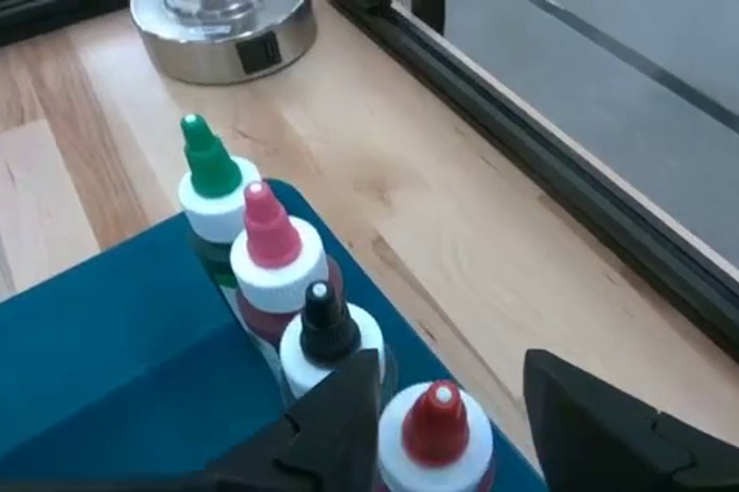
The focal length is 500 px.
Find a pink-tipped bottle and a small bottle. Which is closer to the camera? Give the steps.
Pink-tipped bottle: pixel (281, 260), depth: about 14.1 cm
Small bottle: pixel (335, 330), depth: about 11.8 cm
Depths: 11.8 < 14.1
Answer: small bottle
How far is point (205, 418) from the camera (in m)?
0.218
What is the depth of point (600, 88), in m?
1.720
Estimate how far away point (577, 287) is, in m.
0.253
